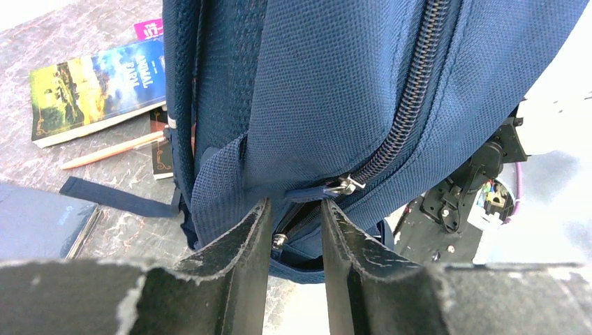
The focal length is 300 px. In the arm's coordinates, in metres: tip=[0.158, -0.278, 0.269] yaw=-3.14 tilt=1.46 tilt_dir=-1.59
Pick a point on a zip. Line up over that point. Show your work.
Zip: at (350, 183)
Where the gripper would land: (296, 206)
Error right in the picture: about 0.019 m
Error up in the picture: about 0.001 m
Picture right, in the arm's axes = (cos(yaw), sin(yaw)) = (cos(-3.14), sin(-3.14)) = (-1.000, -0.002)
Picture up, in the arm's axes = (-sin(yaw), cos(yaw)) = (0.002, -1.000)
Move = error right * picture right + error up * picture up = 0.019 * (-1.000, -0.002) + 0.001 * (0.002, -1.000) = (-0.019, -0.001) m
Goal = tip + move = (0.158, -0.278) + (-0.019, -0.001) = (0.139, -0.279) m
Distance to move = sqrt((-0.019)^2 + (-0.001)^2) = 0.019 m
Lined up already (within 0.02 m)? 0.019 < 0.02, so yes
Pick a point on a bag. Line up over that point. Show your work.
Bag: at (344, 94)
Where the gripper would land: (296, 206)
Error right in the picture: about 0.007 m
Error up in the picture: about 0.015 m
Picture right, in the arm's axes = (cos(yaw), sin(yaw)) = (cos(-3.14), sin(-3.14)) = (-1.000, -0.002)
Picture up, in the arm's axes = (-sin(yaw), cos(yaw)) = (0.002, -1.000)
Move = error right * picture right + error up * picture up = 0.007 * (-1.000, -0.002) + 0.015 * (0.002, -1.000) = (-0.007, -0.015) m
Goal = tip + move = (0.158, -0.278) + (-0.007, -0.015) = (0.151, -0.293) m
Distance to move = sqrt((-0.007)^2 + (-0.015)^2) = 0.017 m
Lined up already (within 0.02 m)? 0.017 < 0.02, so yes
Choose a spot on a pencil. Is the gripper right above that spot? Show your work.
Pencil: at (155, 136)
Where the gripper would land: (296, 206)
Error right in the picture: about -0.171 m
Error up in the picture: about 0.210 m
Picture right, in the arm's axes = (cos(yaw), sin(yaw)) = (cos(-3.14), sin(-3.14)) = (-1.000, -0.002)
Picture up, in the arm's axes = (-sin(yaw), cos(yaw)) = (0.002, -1.000)
Move = error right * picture right + error up * picture up = -0.171 * (-1.000, -0.002) + 0.210 * (0.002, -1.000) = (0.171, -0.210) m
Goal = tip + move = (0.158, -0.278) + (0.171, -0.210) = (0.329, -0.488) m
Distance to move = sqrt(0.171^2 + (-0.210)^2) = 0.271 m
Lined up (within 0.02 m)? 0.271 >= 0.02, so no
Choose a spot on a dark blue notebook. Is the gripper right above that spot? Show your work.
Dark blue notebook: at (48, 219)
Where the gripper would land: (296, 206)
Error right in the picture: about -0.255 m
Error up in the picture: about 0.074 m (measured parallel to the ground, though from here the point appears below the landing spot)
Picture right, in the arm's axes = (cos(yaw), sin(yaw)) = (cos(-3.14), sin(-3.14)) = (-1.000, -0.002)
Picture up, in the arm's axes = (-sin(yaw), cos(yaw)) = (0.002, -1.000)
Move = error right * picture right + error up * picture up = -0.255 * (-1.000, -0.002) + 0.074 * (0.002, -1.000) = (0.255, -0.073) m
Goal = tip + move = (0.158, -0.278) + (0.255, -0.073) = (0.413, -0.351) m
Distance to move = sqrt(0.255^2 + (-0.073)^2) = 0.265 m
Lined up (within 0.02 m)? 0.265 >= 0.02, so no
